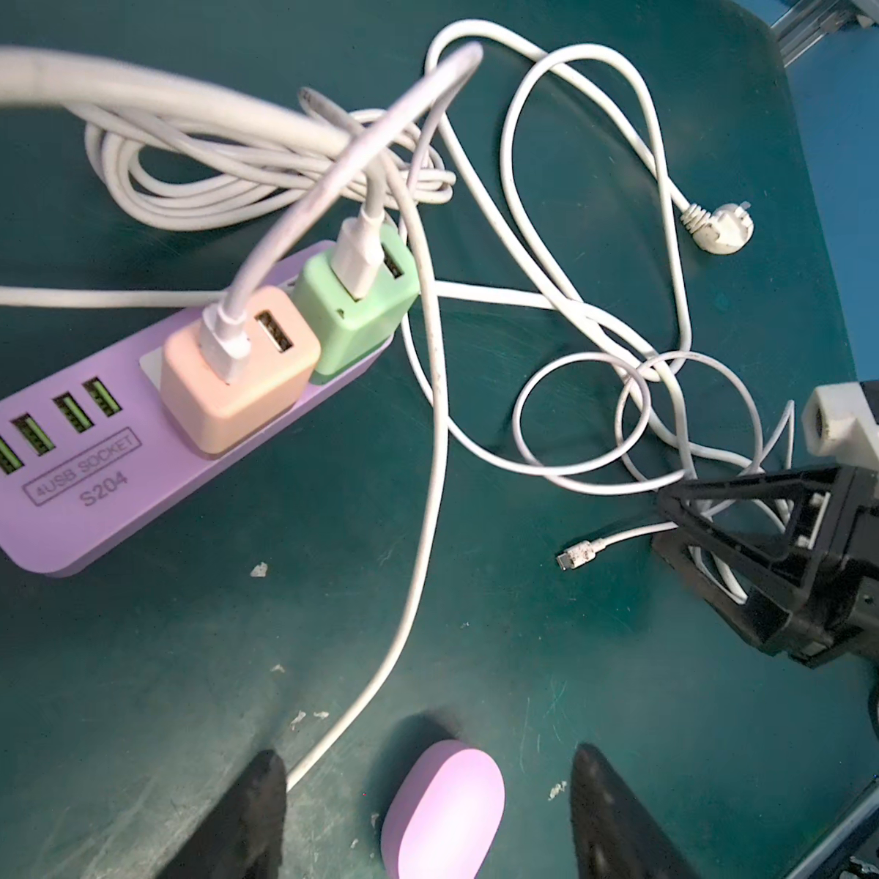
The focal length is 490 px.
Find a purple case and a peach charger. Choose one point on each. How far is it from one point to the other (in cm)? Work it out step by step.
Purple case: at (445, 815), depth ≈ 20.3 cm
Peach charger: at (229, 395), depth ≈ 13.2 cm
Offset across the image ≈ 16.2 cm
Depth offset = 20.3 - 13.2 = 7.1 cm
Distance = √(offset across the image² + depth offset²) = √(16.2² + 7.1²) = 17.7 cm
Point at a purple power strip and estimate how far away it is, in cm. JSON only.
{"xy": [37, 501], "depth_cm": 14.6}
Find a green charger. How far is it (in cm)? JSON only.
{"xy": [354, 315], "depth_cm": 15.3}
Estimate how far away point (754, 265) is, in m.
0.44
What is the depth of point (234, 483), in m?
0.20
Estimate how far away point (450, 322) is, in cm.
26.6
